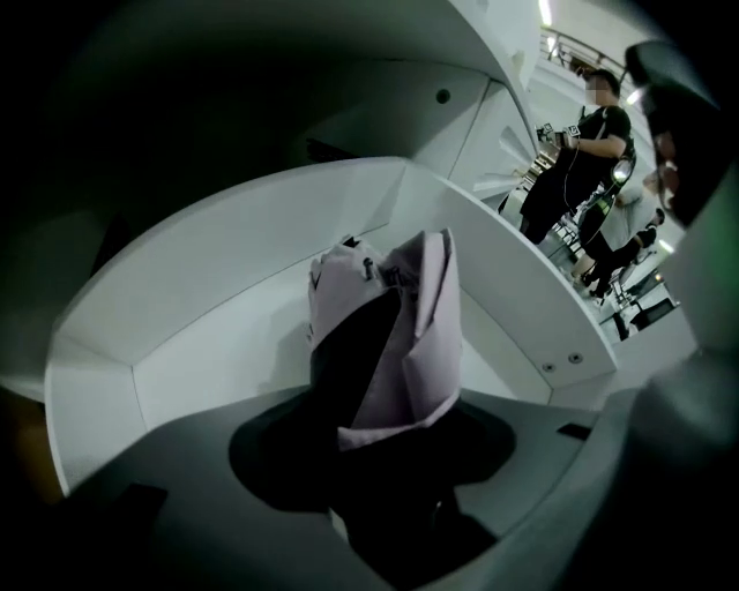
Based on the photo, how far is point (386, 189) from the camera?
17.5cm

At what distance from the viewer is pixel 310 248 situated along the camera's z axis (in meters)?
0.17

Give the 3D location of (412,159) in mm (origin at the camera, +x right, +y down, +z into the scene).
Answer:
(48, -156, 166)

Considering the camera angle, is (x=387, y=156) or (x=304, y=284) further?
(x=387, y=156)

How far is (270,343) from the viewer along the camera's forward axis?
12.6cm

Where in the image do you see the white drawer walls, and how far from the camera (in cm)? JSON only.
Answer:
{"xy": [231, 301], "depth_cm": 13.6}

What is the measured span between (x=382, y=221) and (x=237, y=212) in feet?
0.52

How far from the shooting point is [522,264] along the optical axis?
0.419 ft

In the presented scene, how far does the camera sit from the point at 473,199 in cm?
14.0

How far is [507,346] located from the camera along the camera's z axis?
0.515 ft

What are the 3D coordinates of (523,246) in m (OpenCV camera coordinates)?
(0.134, -0.044, 0.121)

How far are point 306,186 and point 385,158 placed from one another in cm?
9.2

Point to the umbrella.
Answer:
(398, 335)

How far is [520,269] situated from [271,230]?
0.22m

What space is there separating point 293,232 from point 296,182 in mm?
43

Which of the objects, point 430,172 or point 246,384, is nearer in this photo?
point 246,384

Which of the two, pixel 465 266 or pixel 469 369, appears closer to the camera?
pixel 469 369

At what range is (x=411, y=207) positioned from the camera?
187mm

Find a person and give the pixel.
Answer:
(577,149)

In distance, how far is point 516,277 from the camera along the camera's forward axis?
0.447ft
